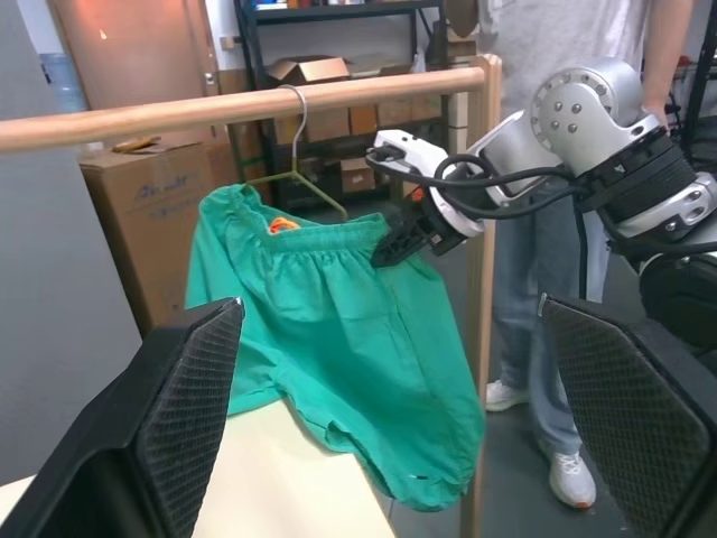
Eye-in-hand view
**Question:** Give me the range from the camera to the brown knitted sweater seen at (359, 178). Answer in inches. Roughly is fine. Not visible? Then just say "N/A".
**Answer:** N/A

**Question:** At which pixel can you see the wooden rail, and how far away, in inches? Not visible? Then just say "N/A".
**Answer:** (224, 108), 16 inches

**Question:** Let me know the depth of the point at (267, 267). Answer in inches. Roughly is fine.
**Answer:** 18 inches, roughly.

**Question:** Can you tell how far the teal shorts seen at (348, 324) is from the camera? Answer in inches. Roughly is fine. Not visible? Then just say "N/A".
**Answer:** It's roughly 17 inches from the lens.

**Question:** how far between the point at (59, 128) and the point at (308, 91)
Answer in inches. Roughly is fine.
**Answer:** Roughly 9 inches.

